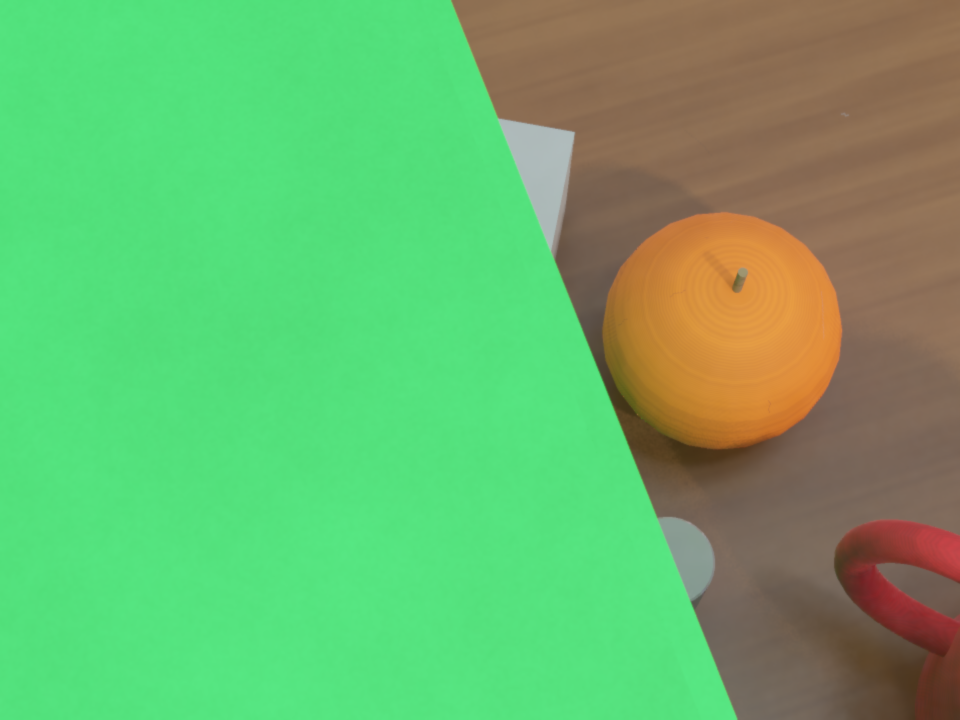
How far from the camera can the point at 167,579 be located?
21.1 centimetres

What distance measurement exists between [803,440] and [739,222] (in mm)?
70

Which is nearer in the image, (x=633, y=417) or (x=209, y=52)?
(x=209, y=52)

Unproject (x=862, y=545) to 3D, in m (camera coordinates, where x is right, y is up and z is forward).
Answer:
(0.088, -0.043, 0.399)

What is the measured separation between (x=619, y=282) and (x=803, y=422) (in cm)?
7.1

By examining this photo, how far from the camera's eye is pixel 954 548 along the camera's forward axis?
38.1 cm

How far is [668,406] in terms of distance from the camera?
44.0 centimetres

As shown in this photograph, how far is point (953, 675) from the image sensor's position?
41.7 centimetres

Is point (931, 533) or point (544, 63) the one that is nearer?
point (931, 533)

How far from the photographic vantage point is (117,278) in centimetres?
22.5

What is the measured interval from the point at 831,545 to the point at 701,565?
1.96 inches

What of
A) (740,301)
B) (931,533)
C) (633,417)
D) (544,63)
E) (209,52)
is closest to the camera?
(209,52)

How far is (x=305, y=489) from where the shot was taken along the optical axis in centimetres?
21.5

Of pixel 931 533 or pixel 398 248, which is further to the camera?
pixel 931 533

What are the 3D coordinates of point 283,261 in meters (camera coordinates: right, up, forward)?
(-0.026, 0.013, 0.226)

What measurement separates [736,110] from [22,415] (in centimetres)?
33.5

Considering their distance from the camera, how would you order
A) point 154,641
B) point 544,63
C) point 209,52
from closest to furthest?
1. point 154,641
2. point 209,52
3. point 544,63

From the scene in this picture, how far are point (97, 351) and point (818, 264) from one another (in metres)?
0.265

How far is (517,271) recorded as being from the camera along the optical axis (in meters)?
0.225

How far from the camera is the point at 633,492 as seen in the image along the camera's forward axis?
0.706 feet

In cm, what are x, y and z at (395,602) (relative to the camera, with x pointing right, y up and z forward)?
(-1.0, -2.9, 21.0)

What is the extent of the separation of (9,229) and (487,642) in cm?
8.3

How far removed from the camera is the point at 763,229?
0.444m
